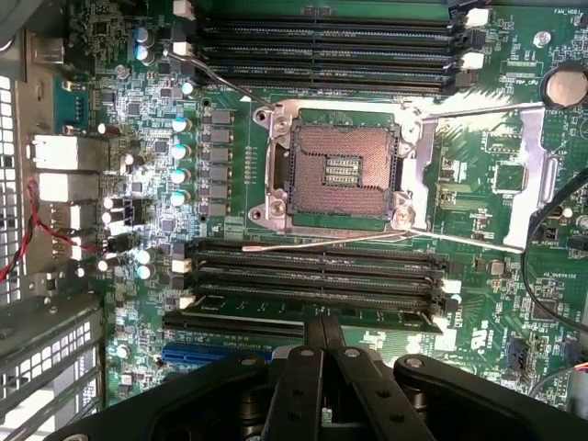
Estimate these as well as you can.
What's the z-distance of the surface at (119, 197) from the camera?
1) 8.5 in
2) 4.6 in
1
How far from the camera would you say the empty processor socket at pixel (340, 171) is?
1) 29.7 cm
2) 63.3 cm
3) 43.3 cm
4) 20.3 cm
4
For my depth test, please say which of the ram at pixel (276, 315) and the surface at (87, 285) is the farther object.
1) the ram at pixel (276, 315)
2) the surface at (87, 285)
2
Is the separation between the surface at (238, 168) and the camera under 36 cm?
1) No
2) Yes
2
